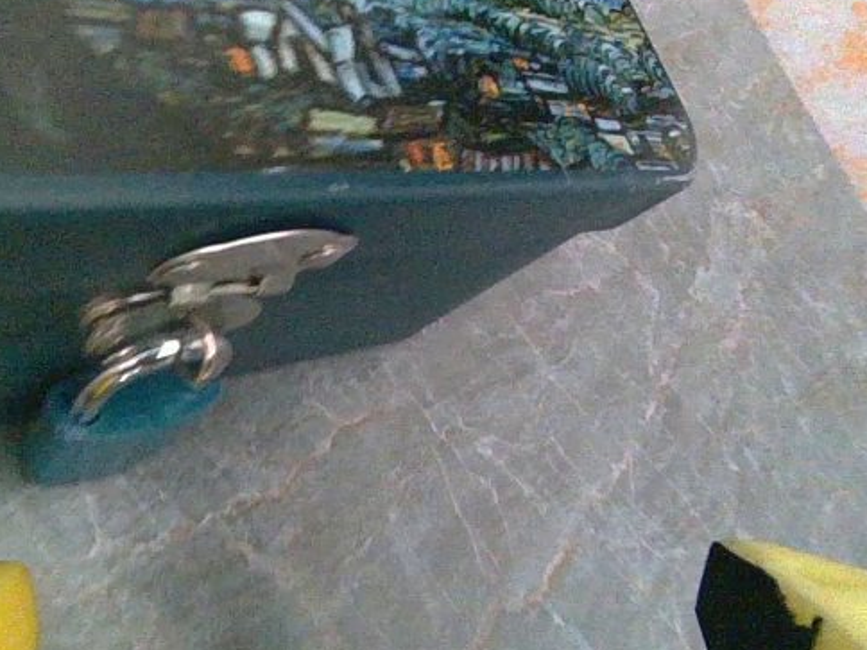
In the image, does the gripper appear to the left of the metal hasp at <244, 267>?
No.

Which of these two is farther away from the gripper's fingertips: the padlock at <126, 410> or the dark-blue painted box at <332, 31>?
The dark-blue painted box.

To increase the distance from the metal hasp at <244, 267>, which vertical direction in the image should the gripper take?
Down.

